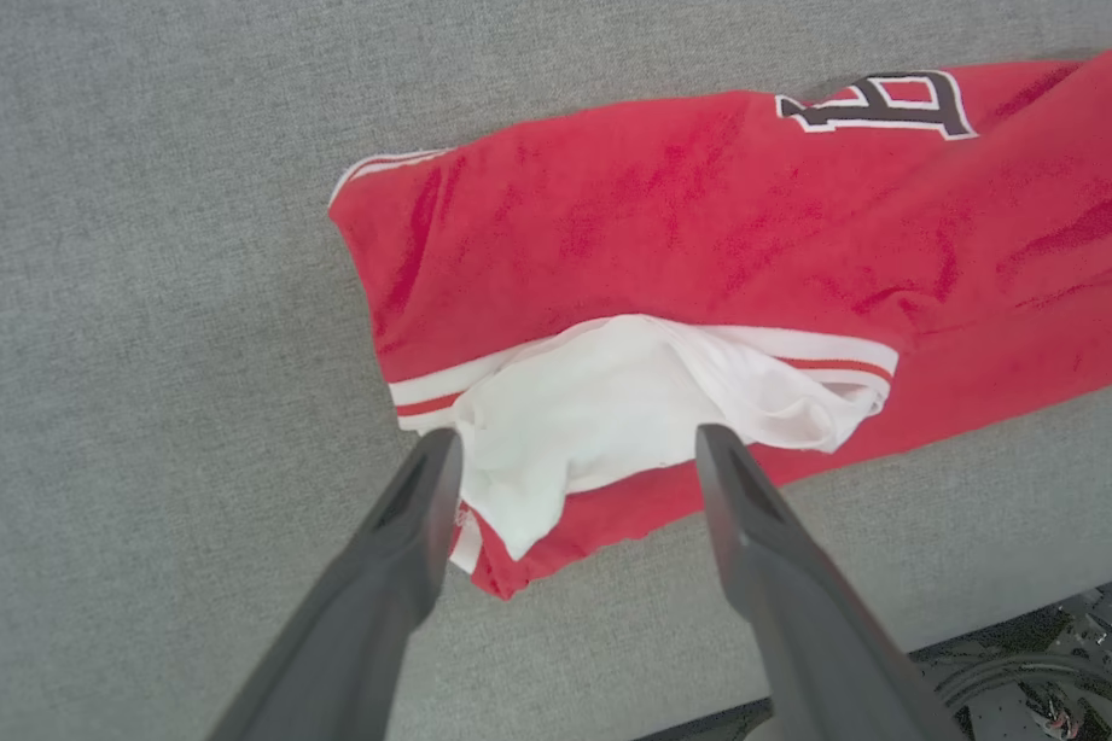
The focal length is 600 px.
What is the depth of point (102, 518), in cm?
19.1
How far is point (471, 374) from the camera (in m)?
0.171
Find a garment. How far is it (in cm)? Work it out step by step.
Location: (1032, 225)
Edges: (843, 91), (886, 453)
Apparent size = √((886 - 843)² + (453 - 91)²) = 365 px
Physical size ≈ 12.6 cm
Distance from the camera = focal length × physical size / apparent size = 600 × 12.6 / 365 = 20.7 cm
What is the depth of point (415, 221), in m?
0.161
